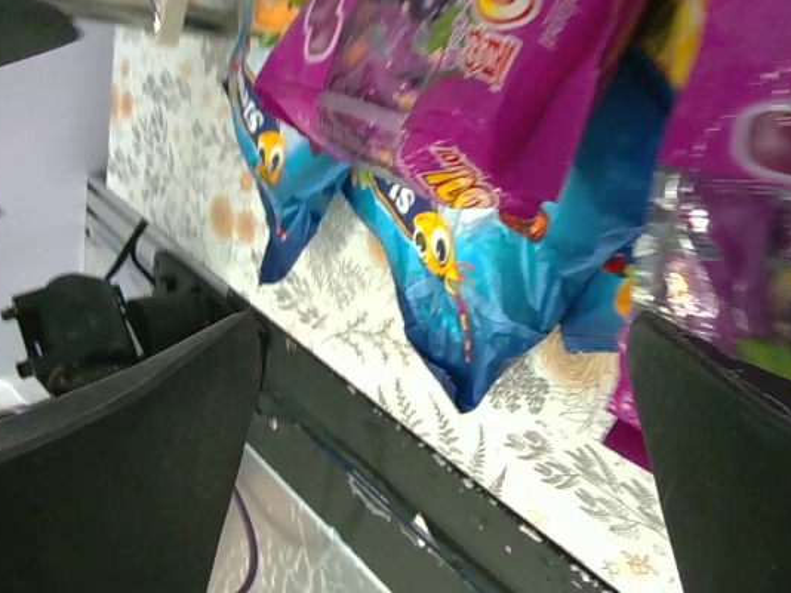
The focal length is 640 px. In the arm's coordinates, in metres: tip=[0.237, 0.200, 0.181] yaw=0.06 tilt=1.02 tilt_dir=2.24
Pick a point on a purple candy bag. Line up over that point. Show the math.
Purple candy bag: pixel (446, 55)
Spot straight below the gripper: (723, 255)
Offset right in the image ≈ -0.058 m
Offset up in the image ≈ 0.078 m
Image right, in the arm's axes = (cos(yaw), sin(yaw)) = (cos(0.06), sin(0.06)) = (0.998, 0.060)
Image up, in the arm's axes = (-sin(yaw), cos(yaw)) = (-0.060, 0.998)
Move = offset right * image right + offset up * image up = -0.058 * (0.998, 0.060) + 0.078 * (-0.060, 0.998) = (-0.063, 0.074) m
Goal = tip + move = (0.237, 0.200) + (-0.063, 0.074) = (0.174, 0.274) m
Length of the move = sqrt((-0.063)^2 + 0.074^2) = 0.097 m
Lined up before the move (within 0.02 m)? 0.097 >= 0.02, so no
